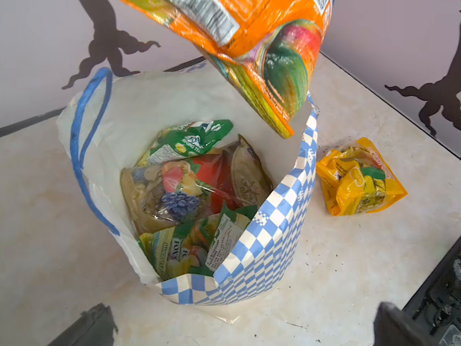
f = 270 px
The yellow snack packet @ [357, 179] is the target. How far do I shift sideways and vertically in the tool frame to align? right by 21.1 centimetres, then down by 14.5 centimetres
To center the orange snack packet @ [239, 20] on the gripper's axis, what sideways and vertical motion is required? right by 0.0 centimetres, then up by 8.8 centimetres
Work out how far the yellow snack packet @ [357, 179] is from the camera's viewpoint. 48.0 centimetres
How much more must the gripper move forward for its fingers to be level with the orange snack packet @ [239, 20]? 10.5 centimetres
